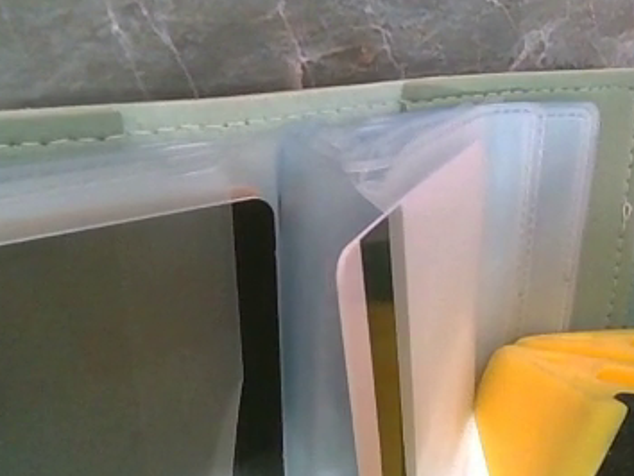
The z-distance from the camera to the spot at (83, 187) is 8.8 centimeters.
The distance from the camera to the spot at (126, 29) is 8.9 centimeters.
Checking the spot at (38, 6) against the spot at (547, 305), the farther from the camera turns out to be the spot at (547, 305).
Along the camera's viewing axis, the spot at (113, 267) is 9.1 centimeters out.
The estimated depth of the spot at (240, 226) from the camera is 9.9 centimeters.
In this image, the depth of the spot at (351, 126) is roughly 10.8 centimeters.
Straight-line distance, the spot at (83, 187) to the spot at (126, 29): 2.0 centimeters.
The real-world distance between the spot at (240, 226) and the spot at (113, 267) is approximately 1.8 centimeters.
